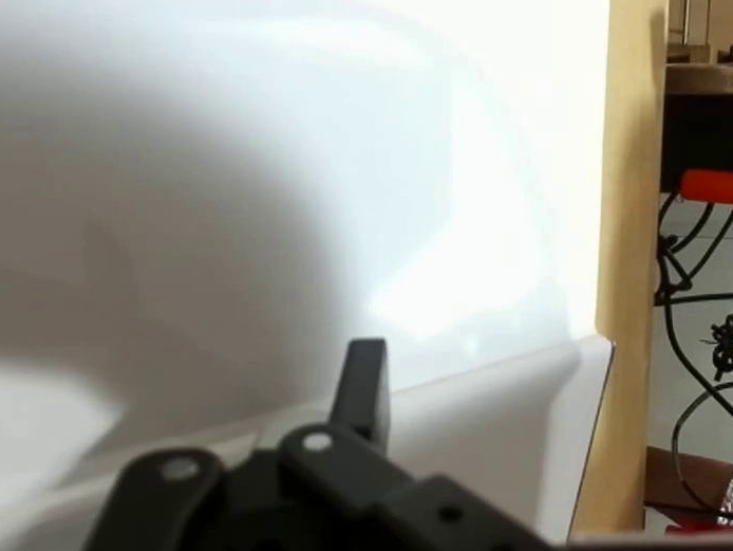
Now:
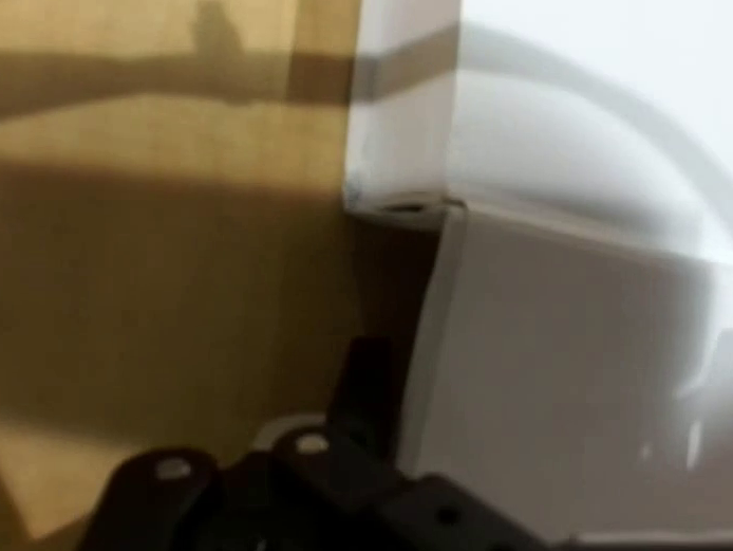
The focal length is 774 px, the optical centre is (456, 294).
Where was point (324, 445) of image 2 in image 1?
on the gripper
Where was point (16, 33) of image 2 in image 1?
out of view
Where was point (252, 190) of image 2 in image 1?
out of view
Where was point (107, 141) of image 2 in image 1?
out of view
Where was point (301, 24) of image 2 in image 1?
out of view
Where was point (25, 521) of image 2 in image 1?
out of view
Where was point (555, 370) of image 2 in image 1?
out of view
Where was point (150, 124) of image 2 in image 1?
out of view
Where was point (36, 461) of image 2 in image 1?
out of view
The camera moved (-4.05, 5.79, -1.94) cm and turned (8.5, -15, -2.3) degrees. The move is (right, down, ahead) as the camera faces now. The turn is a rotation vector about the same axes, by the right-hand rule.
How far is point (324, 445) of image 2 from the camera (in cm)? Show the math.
Same point in image 1: it moves with the camera, so can't triangulate
Depth ≈ 11.4 cm
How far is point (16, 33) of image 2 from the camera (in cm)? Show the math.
Same point in image 1: out of view, so can't triangulate
Depth ≈ 11.9 cm
